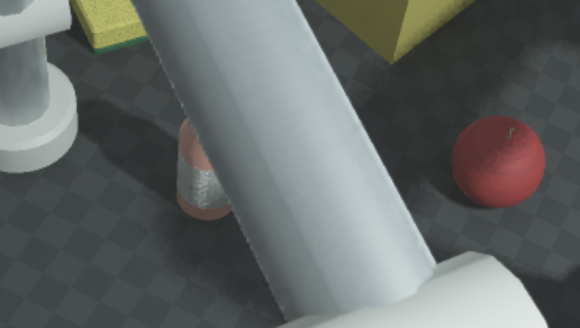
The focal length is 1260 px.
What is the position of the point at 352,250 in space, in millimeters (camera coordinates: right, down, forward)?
(18, 24, 354)

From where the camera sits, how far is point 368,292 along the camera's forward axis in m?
0.349

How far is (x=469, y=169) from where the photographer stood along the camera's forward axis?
0.876 m

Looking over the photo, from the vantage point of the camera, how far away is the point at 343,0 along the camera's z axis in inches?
38.47

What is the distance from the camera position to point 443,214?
906mm

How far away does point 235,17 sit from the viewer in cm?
38.5

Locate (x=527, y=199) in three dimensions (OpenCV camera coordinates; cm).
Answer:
(17.5, 2.6, 92.1)

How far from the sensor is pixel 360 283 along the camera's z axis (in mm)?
351

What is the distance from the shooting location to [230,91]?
0.378 metres

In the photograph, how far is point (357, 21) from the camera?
3.211 feet

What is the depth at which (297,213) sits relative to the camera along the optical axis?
361 mm
